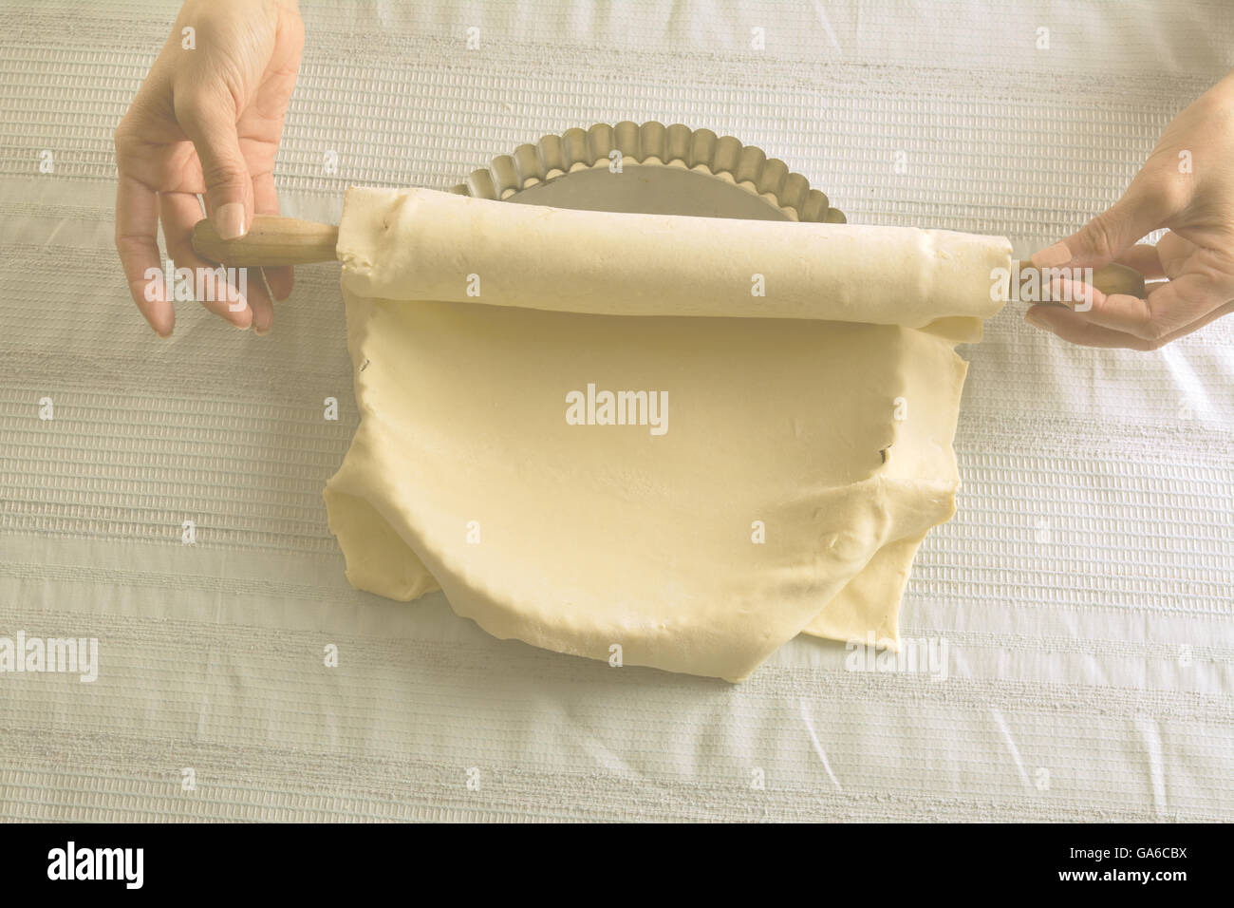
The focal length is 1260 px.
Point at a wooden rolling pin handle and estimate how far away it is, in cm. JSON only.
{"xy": [268, 242], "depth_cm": 56.8}
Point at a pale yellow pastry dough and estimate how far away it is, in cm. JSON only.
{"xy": [630, 485], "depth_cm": 59.0}
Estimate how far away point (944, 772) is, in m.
0.588
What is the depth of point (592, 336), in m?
0.599
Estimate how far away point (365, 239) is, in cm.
55.6
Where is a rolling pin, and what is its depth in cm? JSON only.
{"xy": [629, 255], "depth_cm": 54.5}
